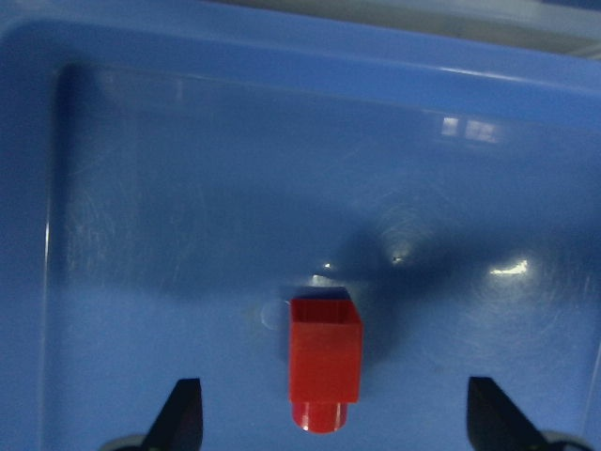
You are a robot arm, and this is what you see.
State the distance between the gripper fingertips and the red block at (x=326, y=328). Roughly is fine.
3 cm

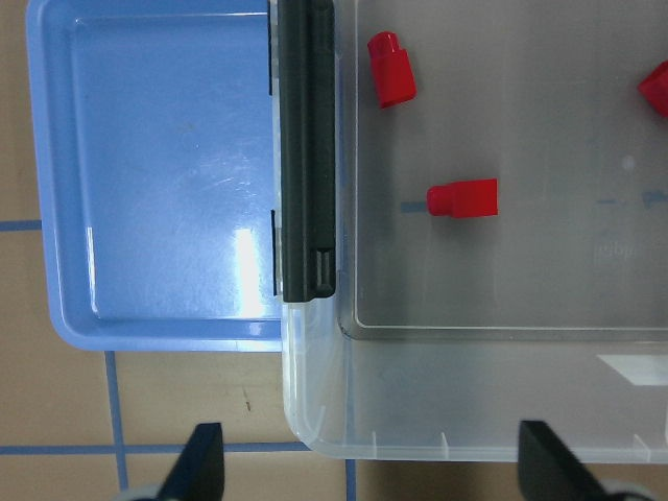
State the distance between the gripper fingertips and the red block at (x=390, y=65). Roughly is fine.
32 cm

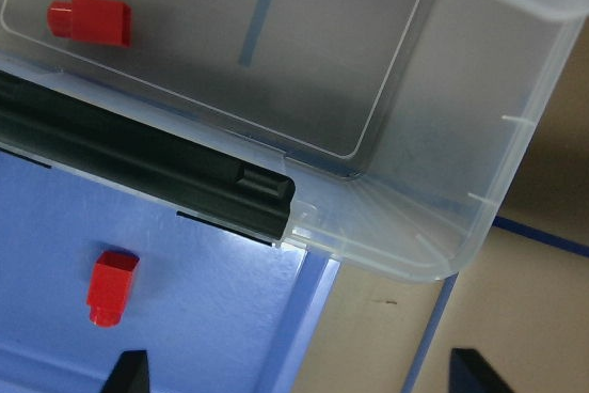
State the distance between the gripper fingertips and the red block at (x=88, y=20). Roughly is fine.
30 cm

